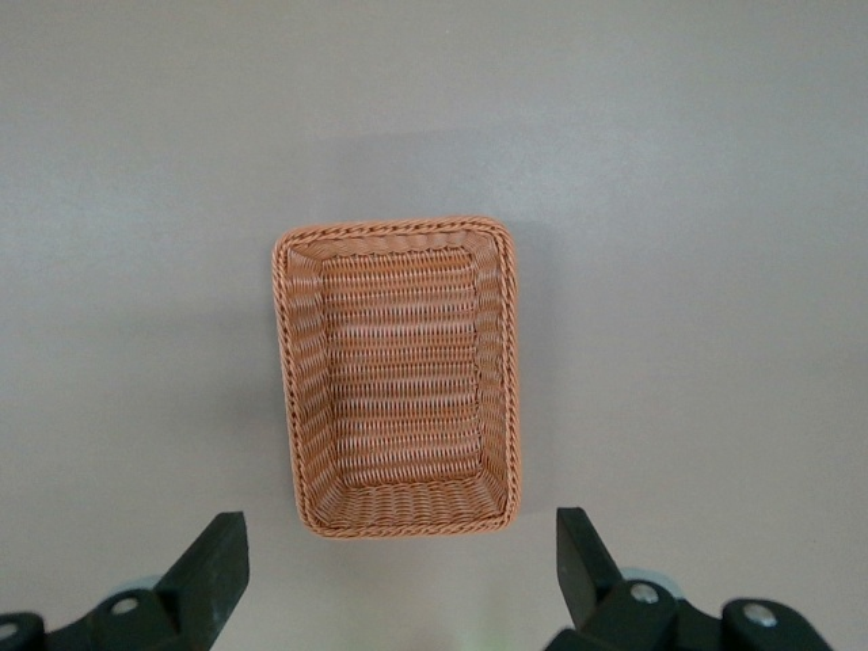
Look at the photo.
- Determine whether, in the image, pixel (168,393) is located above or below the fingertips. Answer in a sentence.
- Pixel (168,393) appears above the fingertips in the image.
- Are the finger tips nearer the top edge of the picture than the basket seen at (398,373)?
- No.
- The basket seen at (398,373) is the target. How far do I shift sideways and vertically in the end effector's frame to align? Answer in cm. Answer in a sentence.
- Move the gripper 3.0 centimeters left and 4.3 centimeters down.
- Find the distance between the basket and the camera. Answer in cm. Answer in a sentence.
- The camera is 59.7 centimeters from the basket.
